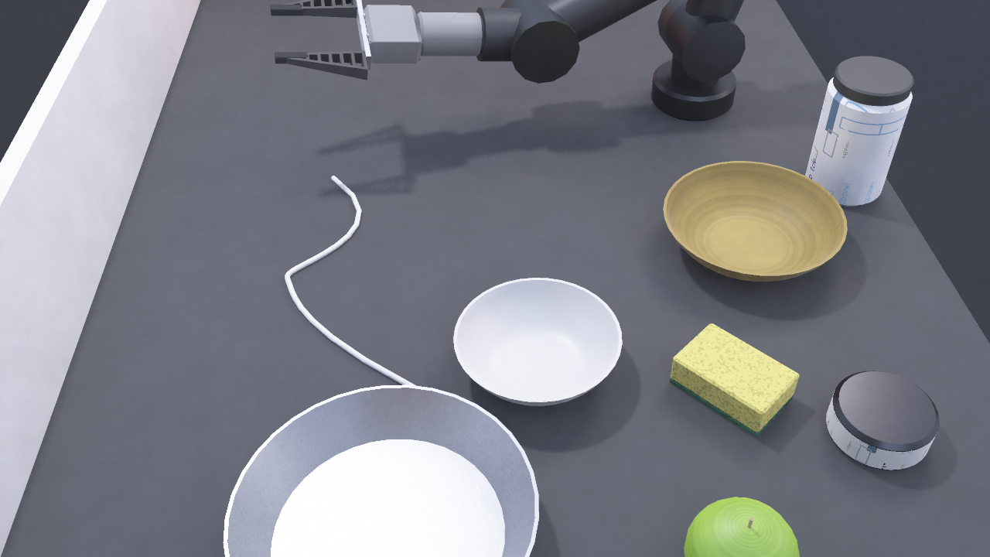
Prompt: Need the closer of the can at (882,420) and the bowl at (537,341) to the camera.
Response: the can

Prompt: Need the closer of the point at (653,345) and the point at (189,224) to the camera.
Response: the point at (653,345)

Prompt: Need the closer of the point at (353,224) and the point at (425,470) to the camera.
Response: the point at (425,470)

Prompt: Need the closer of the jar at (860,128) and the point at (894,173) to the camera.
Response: the jar at (860,128)

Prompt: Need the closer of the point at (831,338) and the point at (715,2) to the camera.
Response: the point at (831,338)

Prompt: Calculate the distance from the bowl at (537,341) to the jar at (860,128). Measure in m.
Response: roughly 0.401 meters

